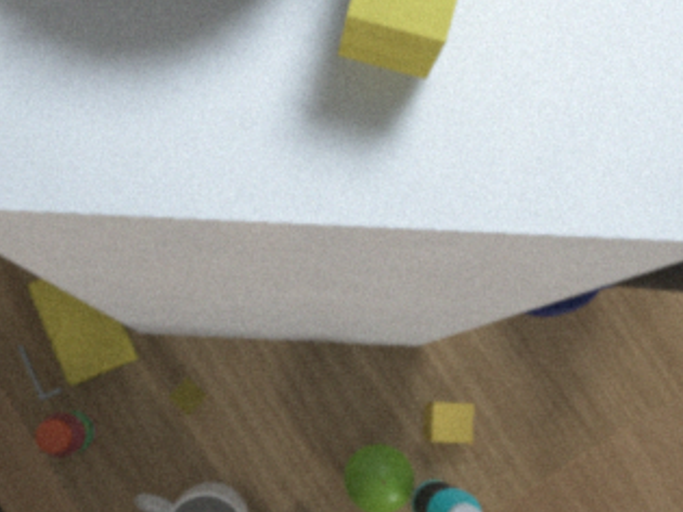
| greater camera distance (the surface at x=506, y=50, the bottle near x=447, y=510) | the bottle near x=447, y=510 |
| distance the bottle near x=447, y=510 to the sponge near x=81, y=335 | 39 cm |
| the sponge near x=81, y=335 distance to camera | 87 cm |
| depth at the surface at x=50, y=335 | 87 cm |
| distance from camera to the surface at x=87, y=14 | 32 cm |
| viewer distance to the surface at x=85, y=437 | 82 cm |
| point-to-point distance the surface at x=200, y=506–the surface at x=87, y=14 | 66 cm |
| the surface at x=85, y=437 / the surface at x=629, y=211 distance | 63 cm |
